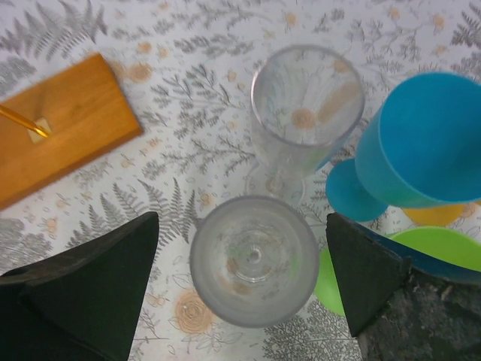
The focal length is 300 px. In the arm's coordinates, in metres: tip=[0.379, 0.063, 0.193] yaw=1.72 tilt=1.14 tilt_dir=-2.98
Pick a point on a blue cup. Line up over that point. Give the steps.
Blue cup: at (418, 158)
Spot straight below the gripper: (250, 244)
Error right in the image ≈ 0.145 m
Error up in the image ≈ 0.064 m
Image right, in the arm's axes = (cos(yaw), sin(yaw)) = (cos(1.72), sin(1.72)) = (-0.149, 0.989)
Image up, in the arm's axes = (-sin(yaw), cos(yaw)) = (-0.989, -0.149)
Move = error right × image right + error up × image up = 0.145 × (-0.149, 0.989) + 0.064 × (-0.989, -0.149) = (-0.085, 0.134) m
Goal = tip + move = (0.379, 0.063) + (-0.085, 0.134) = (0.294, 0.197) m
Distance to move = √((-0.085)² + 0.134²) = 0.159 m
Lined up already (within 0.02 m)? 0.159 ≥ 0.02, so no
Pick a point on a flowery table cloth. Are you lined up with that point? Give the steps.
Flowery table cloth: at (184, 58)
Spot straight below the gripper: (250, 244)
Error right in the image ≈ -0.084 m
Error up in the image ≈ 0.239 m
Image right, in the arm's axes = (cos(yaw), sin(yaw)) = (cos(1.72), sin(1.72)) = (-0.149, 0.989)
Image up, in the arm's axes = (-sin(yaw), cos(yaw)) = (-0.989, -0.149)
Move = error right × image right + error up × image up = -0.084 × (-0.149, 0.989) + 0.239 × (-0.989, -0.149) = (-0.224, -0.119) m
Goal = tip + move = (0.379, 0.063) + (-0.224, -0.119) = (0.155, -0.056) m
Distance to move = √((-0.224)² + (-0.119)²) = 0.254 m
Lined up (within 0.02 m)? 0.254 ≥ 0.02, so no
